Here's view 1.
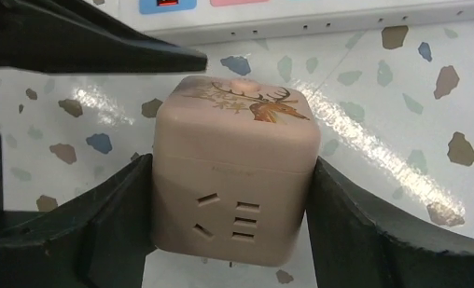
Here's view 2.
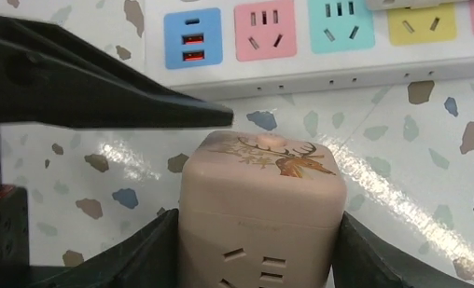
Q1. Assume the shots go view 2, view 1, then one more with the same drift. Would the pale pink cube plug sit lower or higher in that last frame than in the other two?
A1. Higher.

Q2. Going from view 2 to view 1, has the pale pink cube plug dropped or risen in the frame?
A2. Risen.

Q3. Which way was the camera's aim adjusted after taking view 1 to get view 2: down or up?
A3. Up.

